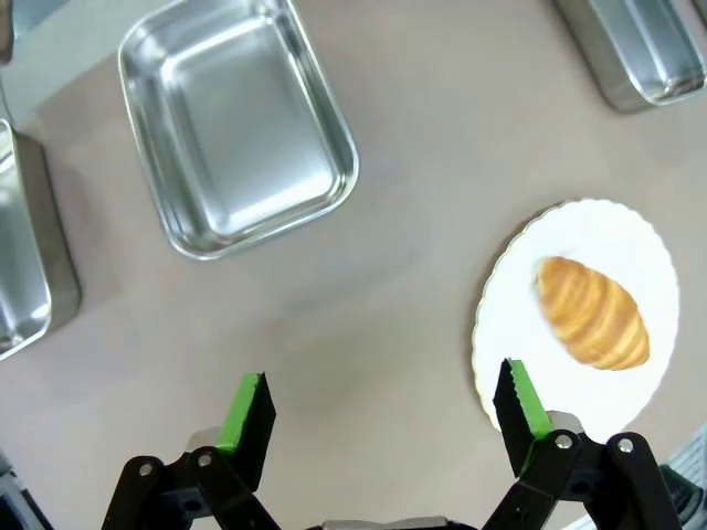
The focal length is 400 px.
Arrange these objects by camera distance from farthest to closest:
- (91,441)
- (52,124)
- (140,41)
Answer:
(91,441) > (52,124) > (140,41)

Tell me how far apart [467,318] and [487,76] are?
197 mm

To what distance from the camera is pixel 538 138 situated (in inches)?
11.55

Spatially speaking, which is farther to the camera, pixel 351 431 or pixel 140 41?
pixel 351 431

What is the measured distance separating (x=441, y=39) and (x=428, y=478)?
36.9cm

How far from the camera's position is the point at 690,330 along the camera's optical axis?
1.035 ft

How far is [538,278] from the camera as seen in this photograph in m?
0.283

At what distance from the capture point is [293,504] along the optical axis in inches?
12.11

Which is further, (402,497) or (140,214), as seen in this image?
(402,497)

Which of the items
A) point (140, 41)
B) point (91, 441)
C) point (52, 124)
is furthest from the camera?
point (91, 441)

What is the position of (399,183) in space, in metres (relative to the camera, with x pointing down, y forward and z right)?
(-0.065, 0.292, 0.034)

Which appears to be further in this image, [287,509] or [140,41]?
[287,509]

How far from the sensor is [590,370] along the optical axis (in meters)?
0.303

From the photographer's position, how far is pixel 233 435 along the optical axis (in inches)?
4.20

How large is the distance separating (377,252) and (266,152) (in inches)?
4.35

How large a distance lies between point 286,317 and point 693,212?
41.5cm

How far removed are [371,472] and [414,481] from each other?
4.0cm

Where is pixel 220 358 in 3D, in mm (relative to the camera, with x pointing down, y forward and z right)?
(68, 296, -104)

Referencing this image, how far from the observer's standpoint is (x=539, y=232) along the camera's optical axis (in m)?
0.284

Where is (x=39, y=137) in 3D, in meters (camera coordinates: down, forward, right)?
(-0.122, 0.271, -0.287)

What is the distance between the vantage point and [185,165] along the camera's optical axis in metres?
0.275

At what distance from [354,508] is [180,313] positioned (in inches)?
8.78

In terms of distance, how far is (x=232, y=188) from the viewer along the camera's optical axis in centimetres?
28.4
